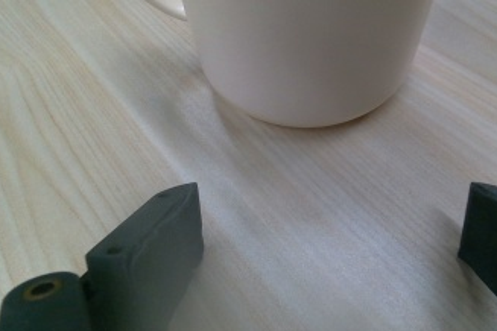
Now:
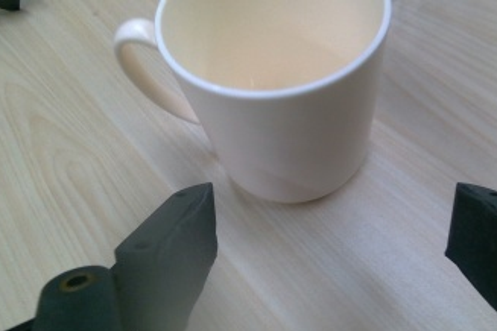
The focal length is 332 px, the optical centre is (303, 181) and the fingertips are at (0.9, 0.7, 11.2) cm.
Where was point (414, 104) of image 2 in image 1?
[465, 28]
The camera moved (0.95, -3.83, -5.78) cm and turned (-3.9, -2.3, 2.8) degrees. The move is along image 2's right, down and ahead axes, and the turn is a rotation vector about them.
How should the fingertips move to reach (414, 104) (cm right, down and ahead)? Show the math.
Match in image 1: (465, 28)
Lens distortion: small
With the camera's turn undone = (465, 28) rotated by (3.9, 2.3, -2.8) degrees = (479, -13)
Disparity in y = -13 - 104 = -117 px
Pixels from centre = -13 - 181 = -194 px
Depth = (focal length × move down - pixels from centre × move ahead) / disparity = (332 × (-3.83) - (-194) × (-5.78)) / (-117) = (-1271.56 - 1121.32) / (-117) = -2392.88 / (-117) = 20.5 cm
Right of the camera = (x - centre x) × depth / focal length = (414 - 303) × 20.5 / 332 = 6.9 cm
Down from the camera = (y - centre y) × depth / focal length = (104 - 181) × 20.5 / 332 = -4.8 cm
Offset = (right, down, depth) - fingertips = (6.9, -4.8, 20.5) - (0.9, 0.7, 11.2) = (6.0, -5.5, 9.3) cm
Would the fingertips close on that exact spot? no
